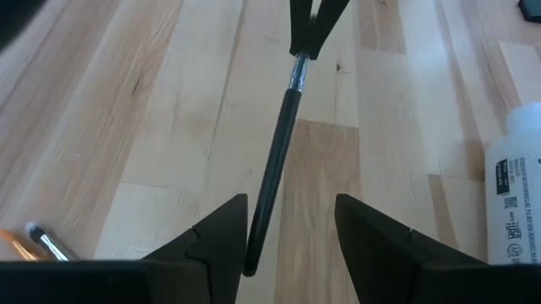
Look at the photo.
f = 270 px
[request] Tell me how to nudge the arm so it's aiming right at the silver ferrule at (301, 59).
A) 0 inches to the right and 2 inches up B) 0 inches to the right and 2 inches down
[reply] A
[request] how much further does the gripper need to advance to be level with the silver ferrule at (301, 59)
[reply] 2 inches
